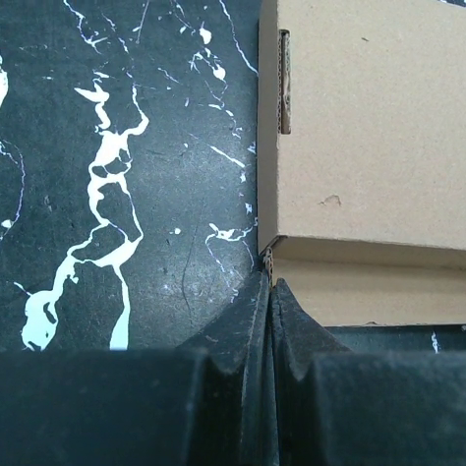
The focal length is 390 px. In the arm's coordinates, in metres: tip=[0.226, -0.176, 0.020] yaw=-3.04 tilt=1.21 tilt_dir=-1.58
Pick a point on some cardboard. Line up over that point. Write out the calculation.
Cardboard: at (436, 151)
Spot straight below the gripper: (263, 291)
Error right in the image ≈ 0.065 m
Error up in the image ≈ 0.056 m
Image right, in the arm's axes = (cos(yaw), sin(yaw)) = (cos(-3.04), sin(-3.04)) = (-0.995, -0.101)
Image up, in the arm's axes = (-sin(yaw), cos(yaw)) = (0.101, -0.995)
Move = error right × image right + error up × image up = 0.065 × (-0.995, -0.101) + 0.056 × (0.101, -0.995) = (-0.059, -0.062) m
New position = tip + move = (0.226, -0.176) + (-0.059, -0.062) = (0.167, -0.238) m
Distance to move = √((-0.059)² + (-0.062)²) = 0.086 m
Lined up already (within 0.02 m)? 0.086 ≥ 0.02, so no
